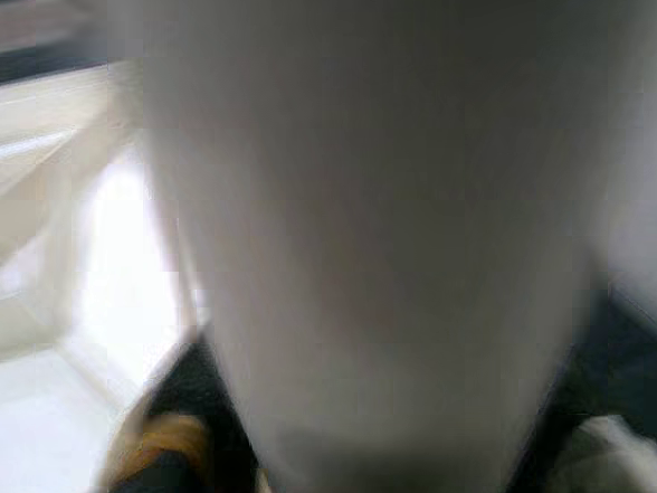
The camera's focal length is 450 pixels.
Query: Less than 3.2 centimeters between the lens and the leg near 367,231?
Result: No
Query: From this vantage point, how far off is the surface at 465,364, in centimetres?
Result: 6.4 centimeters
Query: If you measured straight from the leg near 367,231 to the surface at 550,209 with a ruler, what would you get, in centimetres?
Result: 2.6 centimeters
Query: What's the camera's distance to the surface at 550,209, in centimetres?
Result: 5.8 centimeters
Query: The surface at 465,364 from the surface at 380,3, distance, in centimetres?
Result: 5.1 centimeters
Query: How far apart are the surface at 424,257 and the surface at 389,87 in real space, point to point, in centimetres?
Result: 2.5 centimeters
